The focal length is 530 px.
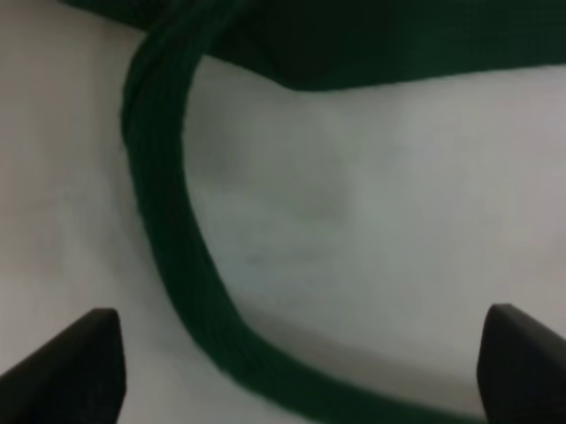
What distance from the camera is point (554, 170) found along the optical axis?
0.517ft

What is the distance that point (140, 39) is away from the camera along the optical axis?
0.134 metres

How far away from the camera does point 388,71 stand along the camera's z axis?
0.144 metres

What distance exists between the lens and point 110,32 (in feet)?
0.436

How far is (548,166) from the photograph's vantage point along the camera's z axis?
0.516ft

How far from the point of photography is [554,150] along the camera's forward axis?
156 millimetres

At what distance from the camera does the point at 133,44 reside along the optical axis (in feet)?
0.439

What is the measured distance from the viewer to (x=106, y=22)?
0.132 m

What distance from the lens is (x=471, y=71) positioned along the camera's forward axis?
5.79 inches
